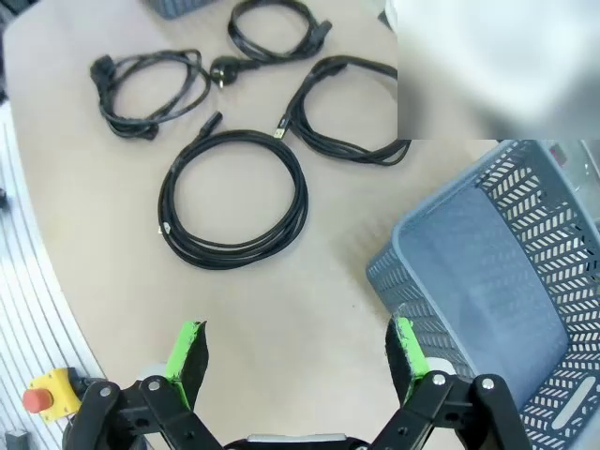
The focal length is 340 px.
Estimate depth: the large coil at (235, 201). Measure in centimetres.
37.5 cm or so.

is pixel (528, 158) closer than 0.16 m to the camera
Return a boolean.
false

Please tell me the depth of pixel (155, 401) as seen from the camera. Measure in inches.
Maybe 3.2 in.

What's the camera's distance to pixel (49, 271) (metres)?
0.457 m.

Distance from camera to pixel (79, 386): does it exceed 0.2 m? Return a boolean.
true

